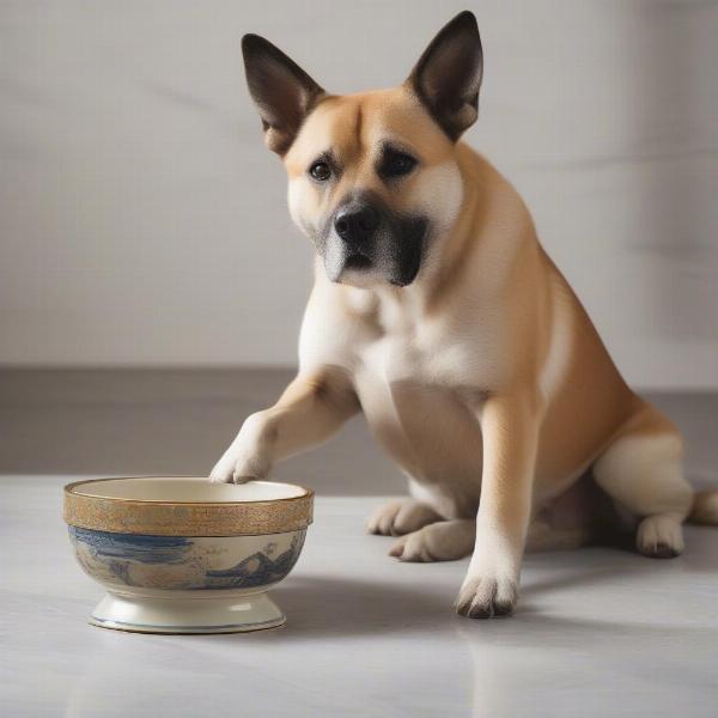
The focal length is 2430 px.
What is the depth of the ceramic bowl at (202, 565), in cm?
214.0
